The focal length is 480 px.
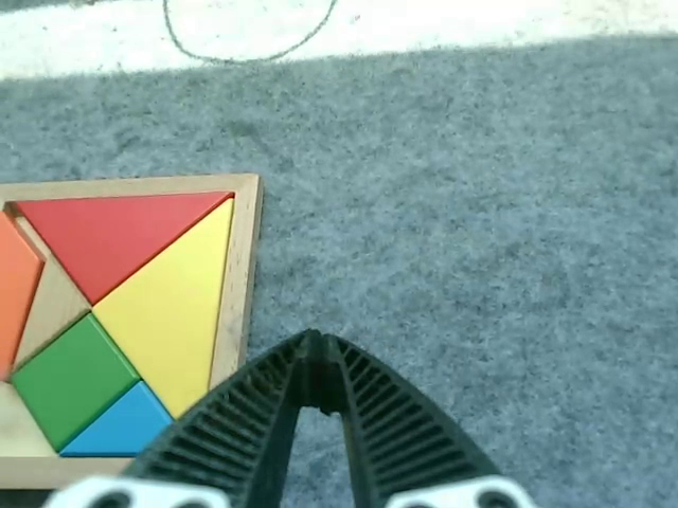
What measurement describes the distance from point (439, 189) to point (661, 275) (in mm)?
86

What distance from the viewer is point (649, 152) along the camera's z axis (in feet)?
0.640

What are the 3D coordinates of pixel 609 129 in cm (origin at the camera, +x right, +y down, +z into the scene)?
(10.9, -5.3, 20.2)

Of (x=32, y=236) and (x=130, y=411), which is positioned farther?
(x=32, y=236)

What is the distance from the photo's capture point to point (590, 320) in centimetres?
16.7

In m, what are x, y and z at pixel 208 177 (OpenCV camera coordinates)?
(-0.060, -0.033, 0.202)

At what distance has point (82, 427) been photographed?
0.524 ft

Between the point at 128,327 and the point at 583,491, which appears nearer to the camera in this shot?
the point at 583,491

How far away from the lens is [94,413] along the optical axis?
6.35 inches

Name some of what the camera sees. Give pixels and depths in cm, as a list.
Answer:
- tray (251, 266): 18.6 cm

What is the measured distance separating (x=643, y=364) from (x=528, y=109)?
11.5cm

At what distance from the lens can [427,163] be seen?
203 mm

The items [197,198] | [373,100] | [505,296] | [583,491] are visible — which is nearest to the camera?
[583,491]

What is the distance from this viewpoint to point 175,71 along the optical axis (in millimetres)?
244

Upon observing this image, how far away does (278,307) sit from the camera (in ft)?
0.591

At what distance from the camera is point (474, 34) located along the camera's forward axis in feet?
0.773

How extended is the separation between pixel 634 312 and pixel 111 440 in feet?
0.597
